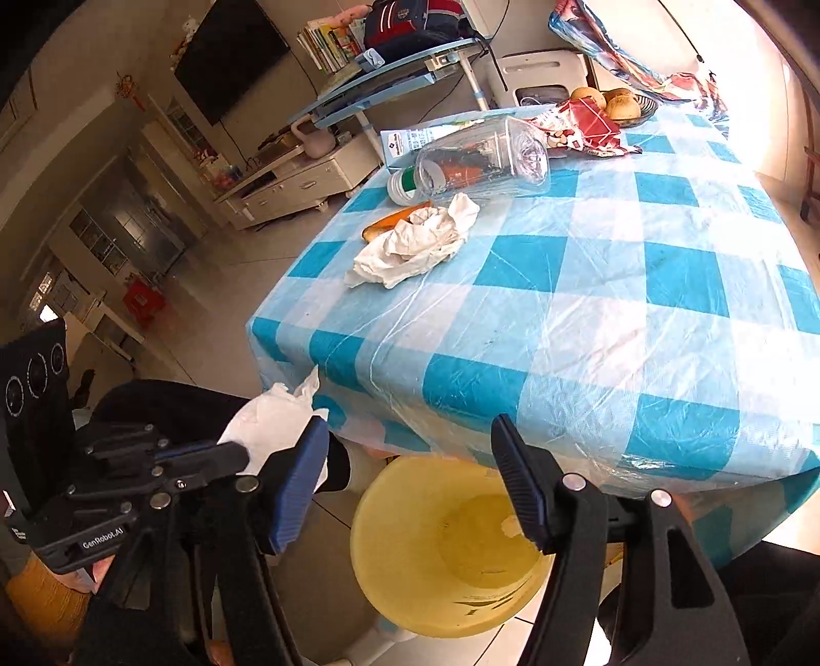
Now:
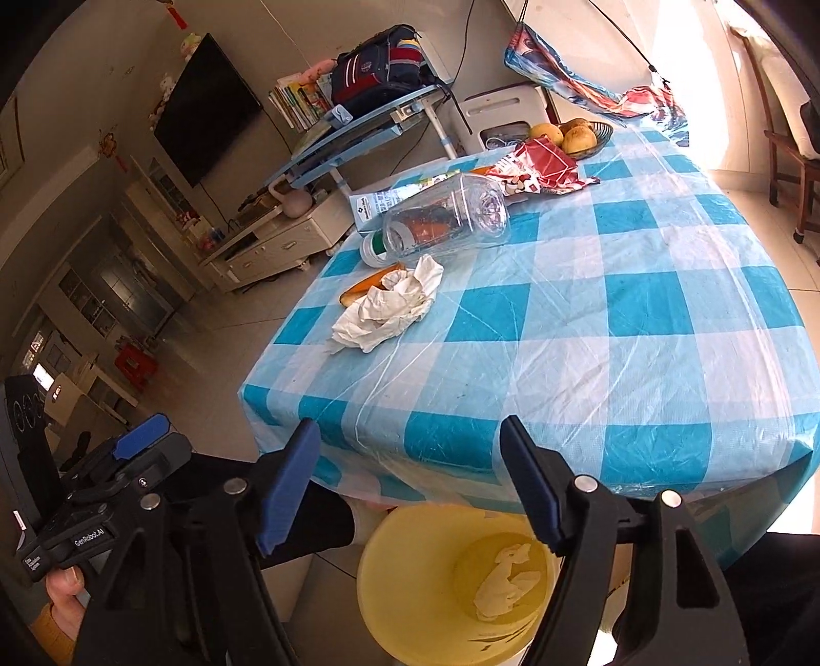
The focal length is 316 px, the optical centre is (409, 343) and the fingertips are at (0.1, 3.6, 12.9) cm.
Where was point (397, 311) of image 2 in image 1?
[427, 247]
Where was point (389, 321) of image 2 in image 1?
[417, 256]
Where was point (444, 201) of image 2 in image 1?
[481, 145]
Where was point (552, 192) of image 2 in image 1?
[593, 153]
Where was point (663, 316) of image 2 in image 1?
[701, 293]
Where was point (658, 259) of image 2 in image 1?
[698, 237]
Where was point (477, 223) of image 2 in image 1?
[517, 168]
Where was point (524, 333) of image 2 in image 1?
[559, 285]
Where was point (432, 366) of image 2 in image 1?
[459, 309]
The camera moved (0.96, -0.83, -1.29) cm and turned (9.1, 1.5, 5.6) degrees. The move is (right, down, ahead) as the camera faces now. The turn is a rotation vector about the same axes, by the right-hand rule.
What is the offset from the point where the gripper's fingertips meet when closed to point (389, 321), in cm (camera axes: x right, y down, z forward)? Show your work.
Same point in image 1: (417, 256)
Lens distortion: small
With the camera's turn undone = (417, 256) rotated by (-9.1, -1.5, -5.6) degrees = (403, 308)
Shift in x = 403 − 389 = 14 px
Pixels from centre = 403 − 409 = -6 px
Depth = (focal length × move right − pixels from centre × move ahead) / shift = (316 × 0.96 − (-6) × (-1.29)) / 14 = (303.36 − 7.74) / 14 = 295.62 / 14 = 21.1 cm
Right of the camera = (x − centre x) × depth / focal length = (389 − 409) × 21.1 / 316 = -1.3 cm
Down from the camera = (y − centre y) × depth / focal length = (321 − 343) × 21.1 / 316 = -1.5 cm
From the fingertips = (right, down, depth) − fingertips = (-1.3, -1.5, 21.1) − (0.1, 3.6, 12.9) = (-1.4, -5.1, 8.2) cm
Between the fingers? no
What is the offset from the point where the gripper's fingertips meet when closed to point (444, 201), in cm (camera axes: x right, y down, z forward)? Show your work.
Same point in image 1: (481, 145)
Lens distortion: too large to triangulate
Depth by eye ≈ 21.2 cm
Right of the camera ≈ 2.5 cm
Down from the camera ≈ -10.4 cm
From the fingertips = (right, down, depth) − fingertips = (2.5, -10.4, 21.2) − (0.1, 3.6, 12.9) = (2.4, -14.0, 8.3) cm
Between the fingers? no
